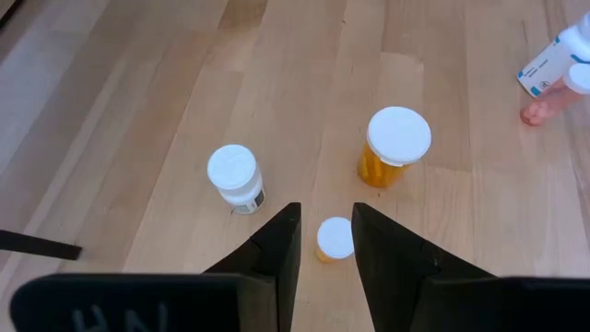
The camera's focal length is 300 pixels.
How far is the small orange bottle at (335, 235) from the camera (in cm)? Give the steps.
Physical span ≈ 2.8 cm
Opposite edges: (335, 217), (335, 260)
Span in the image = 260 − 217 = 43 px
Distance from the camera = focal length × physical span / span in the image = 300 × 2.8 / 43 = 19.5 cm
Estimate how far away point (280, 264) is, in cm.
6.7
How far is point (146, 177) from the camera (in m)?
0.272
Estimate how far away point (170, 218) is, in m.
0.257
